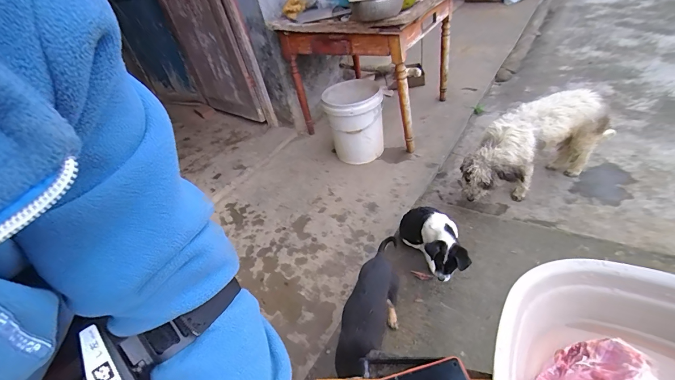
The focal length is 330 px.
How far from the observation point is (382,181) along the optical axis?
1.74 m

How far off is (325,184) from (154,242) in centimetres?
159.7

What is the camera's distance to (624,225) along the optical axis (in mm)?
1307

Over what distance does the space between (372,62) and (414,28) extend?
3.753ft

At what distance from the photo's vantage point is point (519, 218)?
1393 millimetres

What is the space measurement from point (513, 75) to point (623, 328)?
2.44m

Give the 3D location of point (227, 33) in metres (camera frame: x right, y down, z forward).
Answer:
(-0.670, -0.952, 2.003)

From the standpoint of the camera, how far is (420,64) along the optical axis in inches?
96.01

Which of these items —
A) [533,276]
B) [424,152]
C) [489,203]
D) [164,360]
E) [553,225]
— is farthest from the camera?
[424,152]

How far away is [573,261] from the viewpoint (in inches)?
17.27

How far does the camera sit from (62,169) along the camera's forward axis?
0.10 m

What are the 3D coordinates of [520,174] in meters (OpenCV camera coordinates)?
(0.682, -0.058, 1.229)

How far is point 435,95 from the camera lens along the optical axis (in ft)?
7.75

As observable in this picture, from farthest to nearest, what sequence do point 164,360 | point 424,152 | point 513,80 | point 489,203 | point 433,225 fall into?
point 513,80 → point 424,152 → point 489,203 → point 433,225 → point 164,360

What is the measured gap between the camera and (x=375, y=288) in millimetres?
910

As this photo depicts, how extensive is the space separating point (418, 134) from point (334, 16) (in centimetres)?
83.7

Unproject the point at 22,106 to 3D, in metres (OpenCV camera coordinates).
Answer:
(-0.092, -0.024, 0.096)

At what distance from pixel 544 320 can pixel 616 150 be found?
170.7 cm

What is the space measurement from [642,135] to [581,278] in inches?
71.41

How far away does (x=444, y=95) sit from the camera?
2274 millimetres

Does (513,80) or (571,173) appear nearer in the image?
(571,173)

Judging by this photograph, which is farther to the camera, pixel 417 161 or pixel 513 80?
pixel 513 80

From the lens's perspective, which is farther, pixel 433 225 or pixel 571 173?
pixel 571 173
